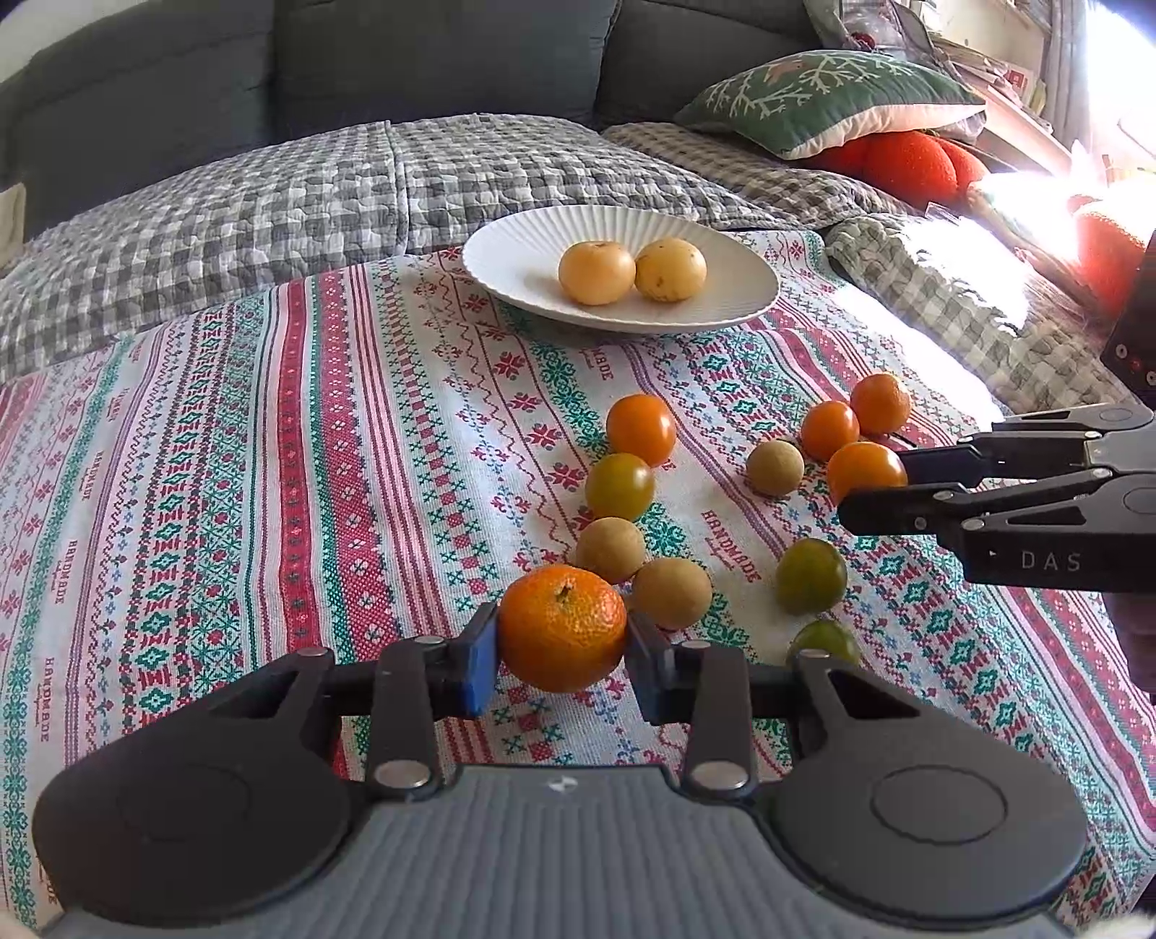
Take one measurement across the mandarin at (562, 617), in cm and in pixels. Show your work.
Physical size: about 3.5 cm
Edge pixels: (562, 564), (562, 693)
Apparent size = 693 - 564 = 129 px
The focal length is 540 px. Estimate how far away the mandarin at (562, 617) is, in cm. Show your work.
Depth = focal length * physical size / apparent size = 540 * 3.5 / 129 = 14.7 cm
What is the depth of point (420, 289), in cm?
35.2
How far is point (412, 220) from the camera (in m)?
0.394
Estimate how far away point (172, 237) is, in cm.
33.6
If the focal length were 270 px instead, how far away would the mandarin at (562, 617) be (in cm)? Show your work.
Depth = focal length * physical size / apparent size = 270 * 3.5 / 129 = 7.3 cm
